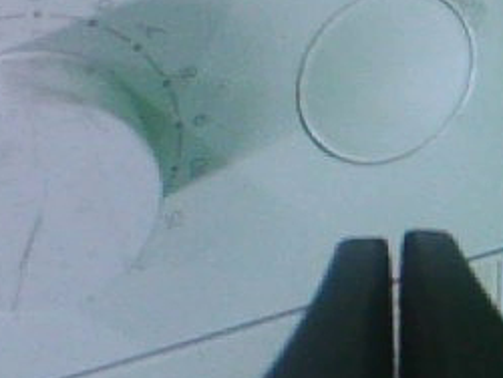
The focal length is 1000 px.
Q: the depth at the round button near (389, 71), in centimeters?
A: 18.3 cm from the camera.
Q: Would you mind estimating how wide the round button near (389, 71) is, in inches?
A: I'd estimate 1.4 in.
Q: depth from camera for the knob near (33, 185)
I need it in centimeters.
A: I'd say 14.8 cm.
